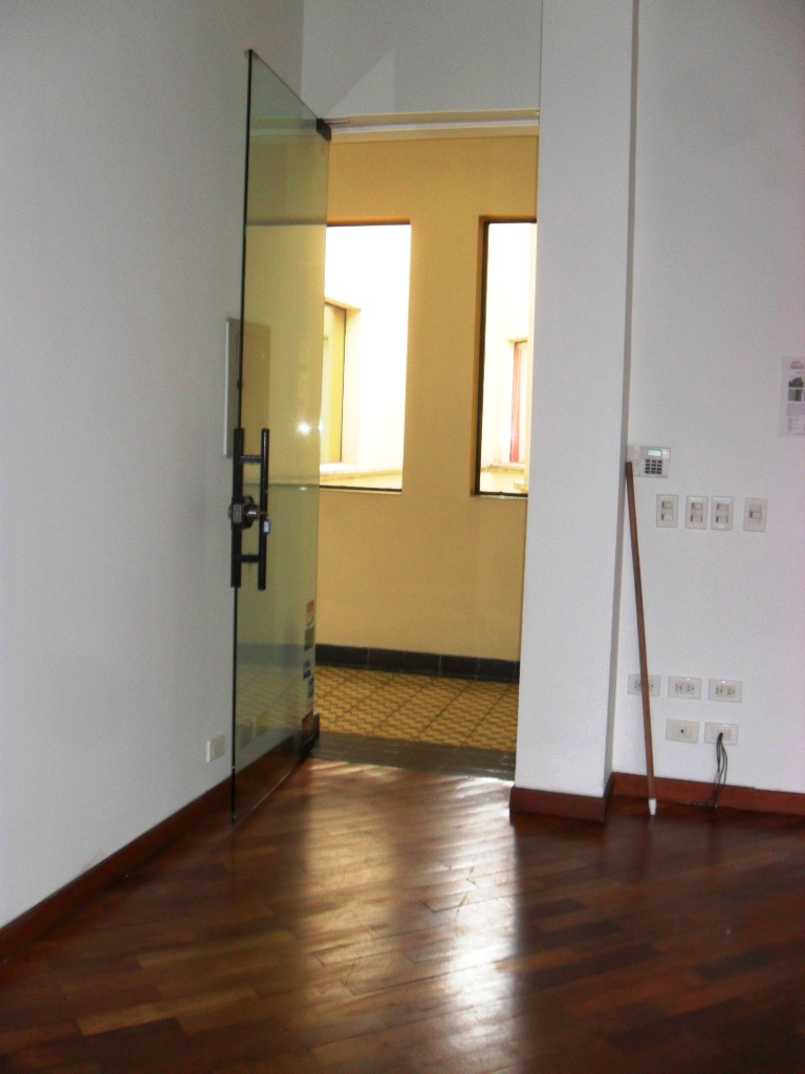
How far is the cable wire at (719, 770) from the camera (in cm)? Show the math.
Endpoints: (723, 732), (711, 809)
Physical size ≈ 27.4 cm
Size in the image = sqrt((723 - 711)^2 + (809 - 732)^2) = 78 px
Focal length ≈ 1090 px
Depth = focal length * physical size / size in the image = 1090 * 27.4 / 78 = 382.9 cm
